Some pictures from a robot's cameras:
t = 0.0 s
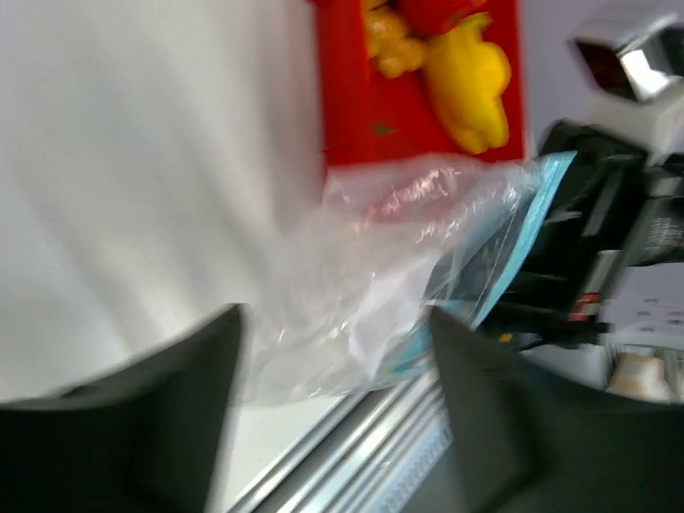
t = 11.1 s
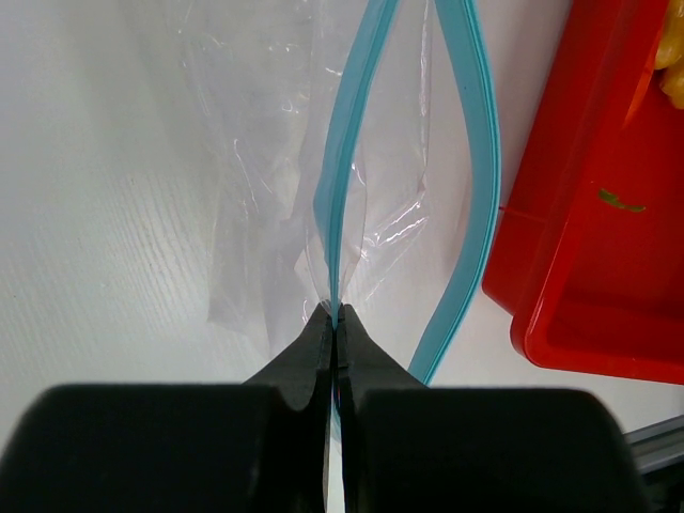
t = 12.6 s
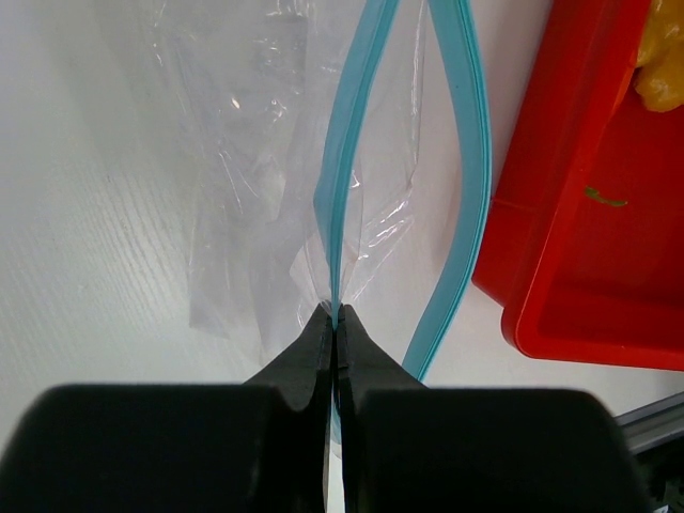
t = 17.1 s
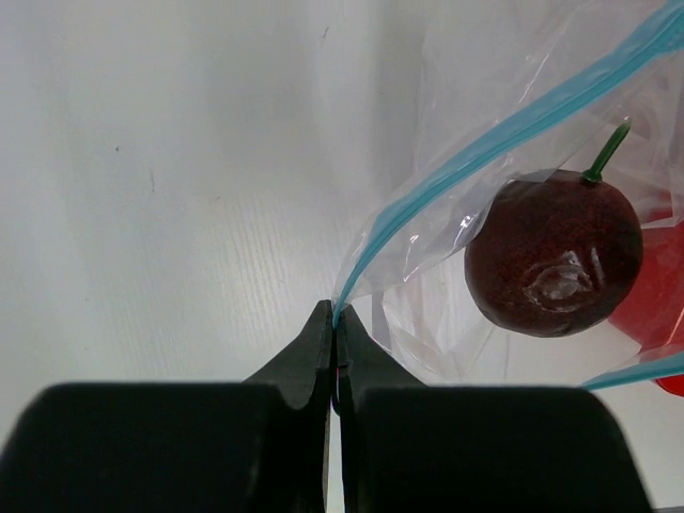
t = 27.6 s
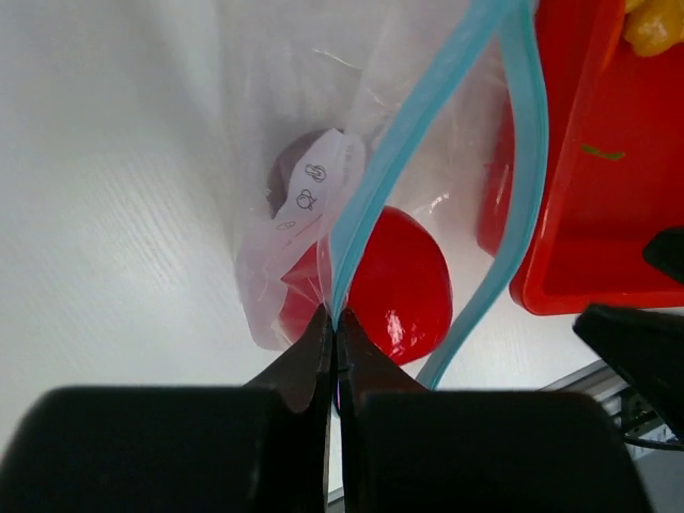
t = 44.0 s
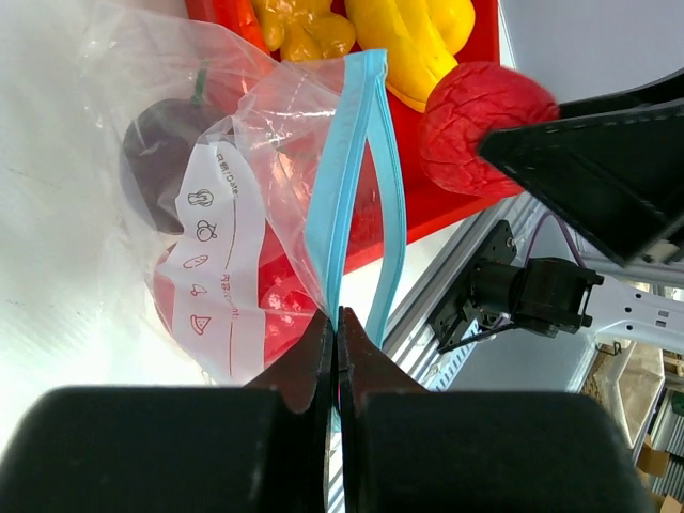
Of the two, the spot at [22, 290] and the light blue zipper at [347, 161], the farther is the spot at [22, 290].
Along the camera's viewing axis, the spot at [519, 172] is 18.7 centimeters out.
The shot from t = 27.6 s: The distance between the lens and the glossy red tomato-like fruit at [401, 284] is 15.4 centimeters.
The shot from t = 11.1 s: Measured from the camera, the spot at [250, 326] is 26.3 centimeters away.
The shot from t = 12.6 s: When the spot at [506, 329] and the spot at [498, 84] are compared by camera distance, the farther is the spot at [498, 84].
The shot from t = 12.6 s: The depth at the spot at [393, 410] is 3.3 centimeters.
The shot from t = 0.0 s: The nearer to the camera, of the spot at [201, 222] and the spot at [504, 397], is the spot at [504, 397].
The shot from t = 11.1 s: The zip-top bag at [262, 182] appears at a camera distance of 24.1 centimeters.
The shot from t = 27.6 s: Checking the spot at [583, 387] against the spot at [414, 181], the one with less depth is the spot at [414, 181].
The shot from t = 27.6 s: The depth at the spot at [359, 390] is 7.4 centimeters.
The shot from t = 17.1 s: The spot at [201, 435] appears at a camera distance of 3.1 centimeters.
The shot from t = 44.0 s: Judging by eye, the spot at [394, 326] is 49.7 centimeters from the camera.
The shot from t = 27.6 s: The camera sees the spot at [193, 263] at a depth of 25.0 centimeters.
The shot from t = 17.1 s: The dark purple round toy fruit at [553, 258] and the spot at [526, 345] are 19.6 centimeters apart.
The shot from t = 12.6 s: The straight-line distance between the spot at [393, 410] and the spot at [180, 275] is 22.9 centimeters.
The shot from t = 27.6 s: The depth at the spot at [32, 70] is 19.5 centimeters.
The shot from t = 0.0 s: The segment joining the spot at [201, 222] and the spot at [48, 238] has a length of 10.4 centimeters.
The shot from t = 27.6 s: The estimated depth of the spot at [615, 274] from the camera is 27.2 centimeters.
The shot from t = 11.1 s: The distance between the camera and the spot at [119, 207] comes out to 22.9 centimeters.
